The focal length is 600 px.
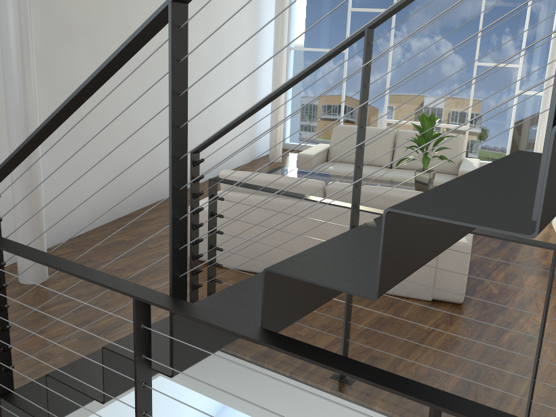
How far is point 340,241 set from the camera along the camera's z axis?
53.7 inches

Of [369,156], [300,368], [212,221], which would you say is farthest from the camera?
[369,156]

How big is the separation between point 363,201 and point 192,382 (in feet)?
4.23

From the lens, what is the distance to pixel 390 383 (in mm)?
1009

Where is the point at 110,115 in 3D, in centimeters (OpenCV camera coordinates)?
(-116, -64, 418)

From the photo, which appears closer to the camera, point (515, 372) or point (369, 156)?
point (515, 372)

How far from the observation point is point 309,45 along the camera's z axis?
7.56 metres

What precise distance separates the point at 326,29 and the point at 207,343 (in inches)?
257

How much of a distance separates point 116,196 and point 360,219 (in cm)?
201

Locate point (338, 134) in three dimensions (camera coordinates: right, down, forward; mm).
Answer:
(600, -726, 5902)

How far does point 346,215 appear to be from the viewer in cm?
320

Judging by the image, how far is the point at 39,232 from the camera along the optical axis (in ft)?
10.3

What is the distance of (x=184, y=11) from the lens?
1.22 m

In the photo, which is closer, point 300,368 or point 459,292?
point 300,368

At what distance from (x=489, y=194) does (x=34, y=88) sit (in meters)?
2.50

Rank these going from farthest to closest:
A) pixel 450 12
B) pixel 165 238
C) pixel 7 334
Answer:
pixel 450 12
pixel 165 238
pixel 7 334

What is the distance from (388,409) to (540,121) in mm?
4691

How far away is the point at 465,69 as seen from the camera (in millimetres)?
7044

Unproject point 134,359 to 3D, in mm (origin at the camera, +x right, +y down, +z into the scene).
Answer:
(-326, 344, 1367)

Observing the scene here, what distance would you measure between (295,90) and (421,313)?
5.20 meters

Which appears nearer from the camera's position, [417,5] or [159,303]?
[159,303]

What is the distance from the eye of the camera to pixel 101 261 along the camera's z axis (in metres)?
3.53

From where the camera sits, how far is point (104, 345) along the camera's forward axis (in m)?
2.56
